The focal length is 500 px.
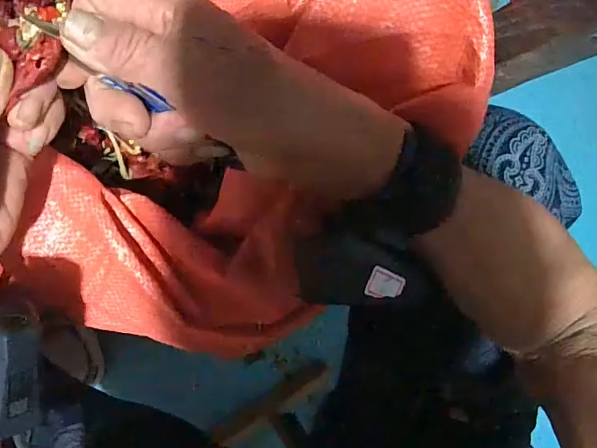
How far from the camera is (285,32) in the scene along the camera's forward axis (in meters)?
0.238

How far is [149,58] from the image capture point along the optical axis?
6.51 inches

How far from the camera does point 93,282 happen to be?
272mm

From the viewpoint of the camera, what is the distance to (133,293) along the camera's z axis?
265 mm

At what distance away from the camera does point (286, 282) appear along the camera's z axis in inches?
10.34

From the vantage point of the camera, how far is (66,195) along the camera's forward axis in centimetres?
26.5
